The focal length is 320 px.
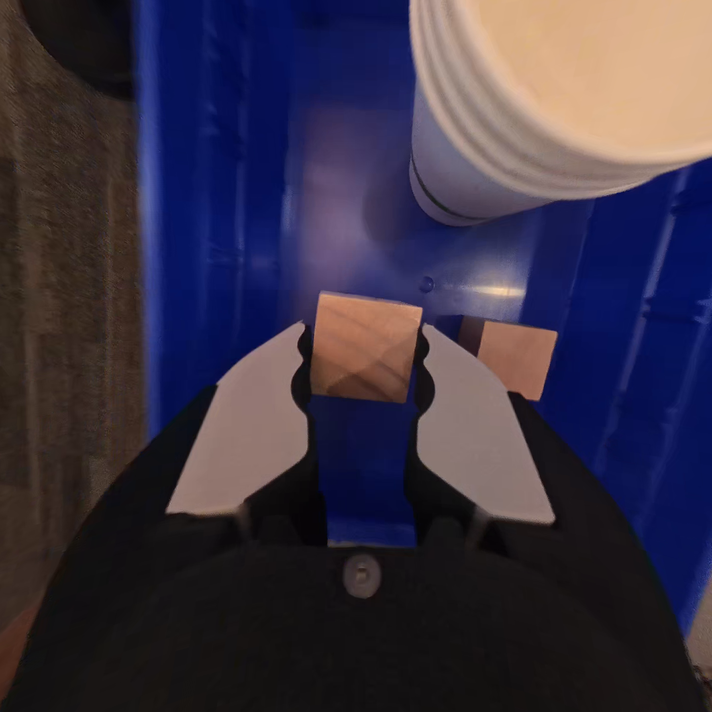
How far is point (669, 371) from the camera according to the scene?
0.138m

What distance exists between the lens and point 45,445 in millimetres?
1076

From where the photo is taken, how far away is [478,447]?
0.243 feet

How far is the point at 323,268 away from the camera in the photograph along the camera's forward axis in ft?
0.652

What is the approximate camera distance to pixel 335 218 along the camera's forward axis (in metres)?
0.192

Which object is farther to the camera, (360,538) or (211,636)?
(360,538)

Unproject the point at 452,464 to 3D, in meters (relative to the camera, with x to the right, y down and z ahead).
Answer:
(0.022, 0.023, 0.071)

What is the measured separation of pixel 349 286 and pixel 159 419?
0.125m

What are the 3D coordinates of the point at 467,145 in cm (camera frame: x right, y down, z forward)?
(2.9, -5.5, 8.2)

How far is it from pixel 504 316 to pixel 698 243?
0.089 meters

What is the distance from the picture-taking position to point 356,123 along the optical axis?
18.1 centimetres

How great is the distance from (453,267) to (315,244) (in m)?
0.085

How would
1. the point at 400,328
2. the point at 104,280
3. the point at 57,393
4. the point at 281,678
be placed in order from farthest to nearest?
the point at 57,393
the point at 104,280
the point at 400,328
the point at 281,678

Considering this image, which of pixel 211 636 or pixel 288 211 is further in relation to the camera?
pixel 288 211

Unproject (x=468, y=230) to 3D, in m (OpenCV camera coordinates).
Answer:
(0.068, -0.076, 0.191)

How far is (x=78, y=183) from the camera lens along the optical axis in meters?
0.906

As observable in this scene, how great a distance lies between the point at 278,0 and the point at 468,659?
239mm

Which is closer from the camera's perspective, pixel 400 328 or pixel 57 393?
pixel 400 328

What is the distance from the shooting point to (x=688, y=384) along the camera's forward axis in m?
0.130

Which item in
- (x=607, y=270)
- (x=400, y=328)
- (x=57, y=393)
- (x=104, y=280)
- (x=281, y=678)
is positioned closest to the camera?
(x=281, y=678)

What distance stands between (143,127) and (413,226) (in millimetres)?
137

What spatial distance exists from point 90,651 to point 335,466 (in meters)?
0.186

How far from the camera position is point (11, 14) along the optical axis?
82.6 centimetres
